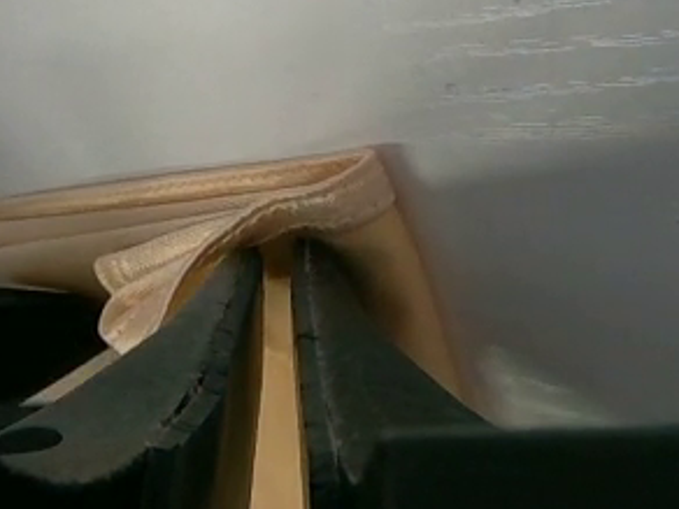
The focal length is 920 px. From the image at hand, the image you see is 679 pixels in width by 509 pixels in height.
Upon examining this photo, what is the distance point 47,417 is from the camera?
8.3 cm

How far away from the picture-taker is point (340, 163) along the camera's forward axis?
14.0 centimetres

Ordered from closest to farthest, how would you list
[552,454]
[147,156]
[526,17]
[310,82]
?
[552,454]
[526,17]
[310,82]
[147,156]

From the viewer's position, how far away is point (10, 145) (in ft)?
0.653

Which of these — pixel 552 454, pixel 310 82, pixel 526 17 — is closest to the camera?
pixel 552 454

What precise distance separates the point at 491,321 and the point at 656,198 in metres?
0.035

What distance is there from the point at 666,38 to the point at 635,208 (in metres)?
0.022

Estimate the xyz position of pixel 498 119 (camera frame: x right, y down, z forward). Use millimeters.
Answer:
(21, -18, 121)

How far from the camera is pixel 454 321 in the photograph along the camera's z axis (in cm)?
14.3

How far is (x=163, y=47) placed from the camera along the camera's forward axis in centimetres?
15.4

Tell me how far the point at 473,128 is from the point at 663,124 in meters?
0.026

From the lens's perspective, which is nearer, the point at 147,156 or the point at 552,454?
the point at 552,454

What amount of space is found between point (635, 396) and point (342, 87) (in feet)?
0.195

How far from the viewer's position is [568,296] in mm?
128

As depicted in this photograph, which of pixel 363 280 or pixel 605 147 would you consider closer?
pixel 605 147

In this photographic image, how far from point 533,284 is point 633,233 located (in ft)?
0.059

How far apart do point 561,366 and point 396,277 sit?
0.027 metres

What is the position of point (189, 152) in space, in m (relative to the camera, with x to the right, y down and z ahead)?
(-0.027, -0.018, 0.163)

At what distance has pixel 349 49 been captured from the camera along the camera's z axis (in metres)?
0.130

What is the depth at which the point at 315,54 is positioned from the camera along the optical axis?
134 mm

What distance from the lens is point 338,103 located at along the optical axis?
0.136 metres

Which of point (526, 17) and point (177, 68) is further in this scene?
point (177, 68)

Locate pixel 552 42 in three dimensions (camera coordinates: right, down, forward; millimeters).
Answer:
(26, -26, 111)
